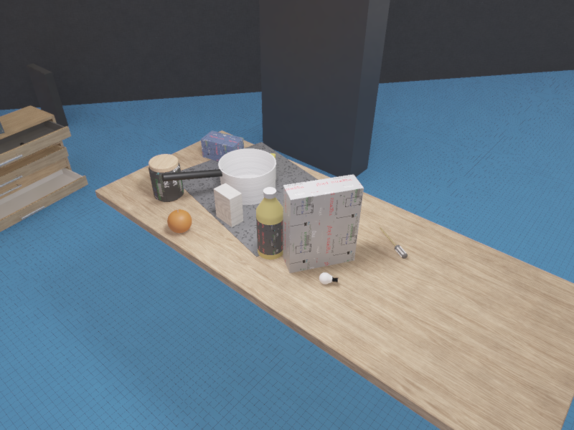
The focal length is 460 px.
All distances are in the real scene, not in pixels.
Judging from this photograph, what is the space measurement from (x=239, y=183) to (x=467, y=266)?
0.645 metres

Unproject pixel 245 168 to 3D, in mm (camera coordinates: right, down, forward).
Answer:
(-131, -147, 1461)

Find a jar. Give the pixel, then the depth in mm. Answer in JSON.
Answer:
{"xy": [161, 186], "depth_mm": 1318}

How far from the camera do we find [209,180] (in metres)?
1.452

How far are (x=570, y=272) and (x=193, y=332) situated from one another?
182.2 cm

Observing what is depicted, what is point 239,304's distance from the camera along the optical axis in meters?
2.065

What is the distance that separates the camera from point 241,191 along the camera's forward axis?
1319mm

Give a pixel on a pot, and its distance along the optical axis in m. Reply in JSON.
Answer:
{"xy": [241, 168], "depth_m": 1.455}

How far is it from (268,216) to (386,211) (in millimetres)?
416

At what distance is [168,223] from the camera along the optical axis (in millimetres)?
1216

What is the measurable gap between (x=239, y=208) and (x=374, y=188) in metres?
1.712

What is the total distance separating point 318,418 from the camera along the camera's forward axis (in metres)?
1.640

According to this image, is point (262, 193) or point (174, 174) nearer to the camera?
point (174, 174)

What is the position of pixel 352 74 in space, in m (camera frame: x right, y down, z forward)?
(0.355, -0.763, 2.483)

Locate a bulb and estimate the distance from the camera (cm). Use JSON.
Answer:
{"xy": [327, 278], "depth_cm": 108.1}

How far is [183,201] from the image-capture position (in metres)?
1.364

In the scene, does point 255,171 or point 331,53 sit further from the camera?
point 331,53

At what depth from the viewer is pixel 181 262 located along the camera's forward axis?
7.471 feet

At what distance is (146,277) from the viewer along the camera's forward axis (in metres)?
2.192

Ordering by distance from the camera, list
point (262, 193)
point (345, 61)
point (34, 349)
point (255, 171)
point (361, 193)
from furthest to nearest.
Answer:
1. point (345, 61)
2. point (34, 349)
3. point (255, 171)
4. point (262, 193)
5. point (361, 193)

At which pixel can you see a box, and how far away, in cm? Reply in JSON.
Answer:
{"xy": [321, 222], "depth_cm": 105.5}
